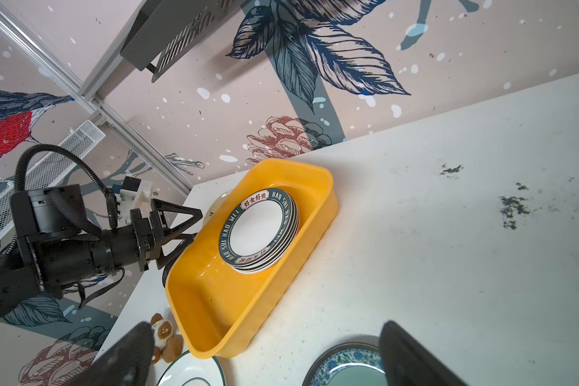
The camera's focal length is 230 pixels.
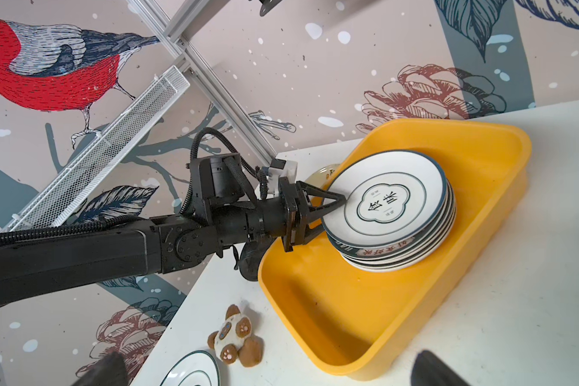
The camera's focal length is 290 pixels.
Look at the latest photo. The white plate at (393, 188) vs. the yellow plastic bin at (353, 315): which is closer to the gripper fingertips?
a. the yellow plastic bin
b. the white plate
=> a
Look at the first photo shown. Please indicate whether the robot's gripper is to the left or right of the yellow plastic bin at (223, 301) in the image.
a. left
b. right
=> b
